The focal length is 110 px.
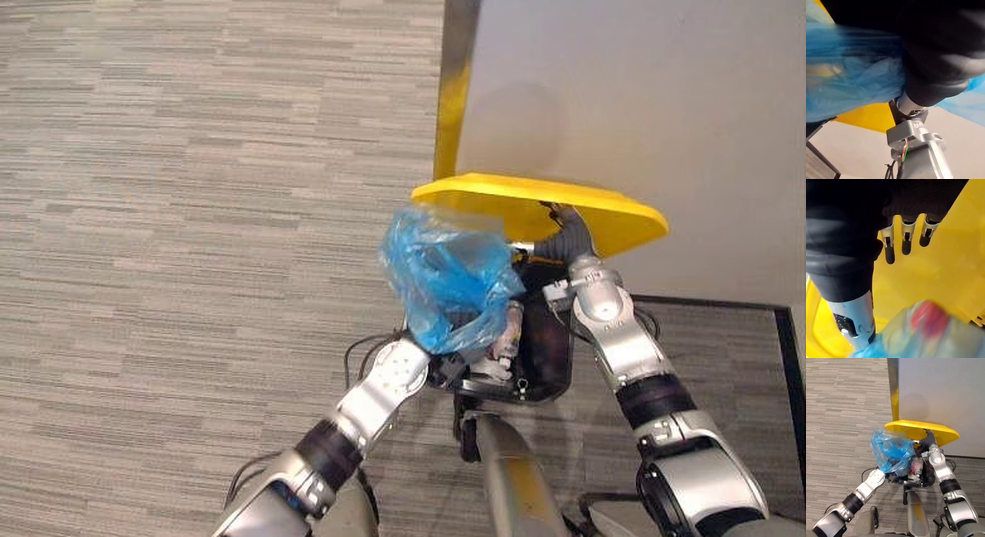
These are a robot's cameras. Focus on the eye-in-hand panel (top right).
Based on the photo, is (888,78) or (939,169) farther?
(939,169)

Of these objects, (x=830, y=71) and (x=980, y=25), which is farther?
(x=830, y=71)

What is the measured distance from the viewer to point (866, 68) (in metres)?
0.105

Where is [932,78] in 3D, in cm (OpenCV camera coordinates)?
(2.3, -0.7, 6.8)

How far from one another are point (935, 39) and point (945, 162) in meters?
0.184

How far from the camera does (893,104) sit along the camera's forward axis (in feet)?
0.479

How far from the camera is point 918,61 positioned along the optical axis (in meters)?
0.068

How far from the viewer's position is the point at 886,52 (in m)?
0.101

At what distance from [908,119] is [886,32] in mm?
102

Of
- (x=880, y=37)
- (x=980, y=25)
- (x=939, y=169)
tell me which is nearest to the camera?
(x=980, y=25)

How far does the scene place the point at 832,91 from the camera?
0.115 m

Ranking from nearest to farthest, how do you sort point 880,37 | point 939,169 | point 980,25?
point 980,25 < point 880,37 < point 939,169

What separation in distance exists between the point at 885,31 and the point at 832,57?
5.5cm

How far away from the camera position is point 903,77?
103mm

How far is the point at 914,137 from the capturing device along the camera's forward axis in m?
0.174

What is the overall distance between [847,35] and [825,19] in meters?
0.025

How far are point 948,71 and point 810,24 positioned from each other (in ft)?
0.360

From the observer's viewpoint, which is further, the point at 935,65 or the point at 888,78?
the point at 888,78

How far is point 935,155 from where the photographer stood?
0.531 ft

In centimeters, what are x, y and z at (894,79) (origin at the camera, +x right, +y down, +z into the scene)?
(0.0, -0.9, 10.6)

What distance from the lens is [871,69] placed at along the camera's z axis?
10.5 cm

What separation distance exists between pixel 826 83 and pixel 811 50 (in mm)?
30

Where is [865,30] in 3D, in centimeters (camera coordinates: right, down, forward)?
(-2.3, -4.6, 9.3)
